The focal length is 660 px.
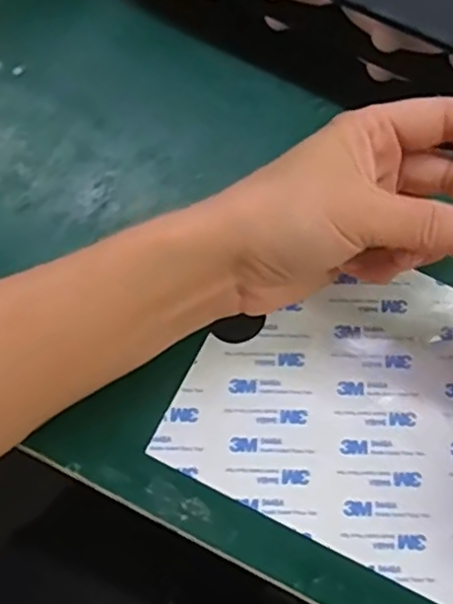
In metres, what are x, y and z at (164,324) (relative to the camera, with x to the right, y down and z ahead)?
(-0.025, 0.010, 0.280)

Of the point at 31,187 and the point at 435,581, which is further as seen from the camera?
the point at 31,187

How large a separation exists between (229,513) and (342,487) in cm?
5.2

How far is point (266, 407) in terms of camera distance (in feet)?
1.024

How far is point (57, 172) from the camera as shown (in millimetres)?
359

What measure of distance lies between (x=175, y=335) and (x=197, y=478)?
69mm

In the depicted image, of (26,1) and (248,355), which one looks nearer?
(248,355)

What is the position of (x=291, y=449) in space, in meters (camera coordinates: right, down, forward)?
(0.031, 0.069, 0.305)

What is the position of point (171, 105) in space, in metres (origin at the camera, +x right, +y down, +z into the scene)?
(-0.029, -0.105, 0.367)

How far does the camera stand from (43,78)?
1.241 ft

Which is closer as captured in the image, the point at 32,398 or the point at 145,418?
the point at 32,398

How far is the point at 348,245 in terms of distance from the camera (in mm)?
246

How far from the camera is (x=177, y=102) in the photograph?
0.367 meters

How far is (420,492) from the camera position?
0.963 feet

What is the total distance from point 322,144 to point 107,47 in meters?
0.169

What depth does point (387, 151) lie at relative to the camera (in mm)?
273

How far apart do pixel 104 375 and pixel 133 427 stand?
0.121 feet

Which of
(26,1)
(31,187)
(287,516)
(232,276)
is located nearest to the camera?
(232,276)

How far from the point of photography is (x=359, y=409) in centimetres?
30.8

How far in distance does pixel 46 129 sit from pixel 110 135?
0.117ft

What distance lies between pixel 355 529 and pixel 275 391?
0.238 ft

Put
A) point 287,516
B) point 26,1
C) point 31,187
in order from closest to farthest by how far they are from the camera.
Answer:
point 287,516
point 31,187
point 26,1

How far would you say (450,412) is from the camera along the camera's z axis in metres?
0.304
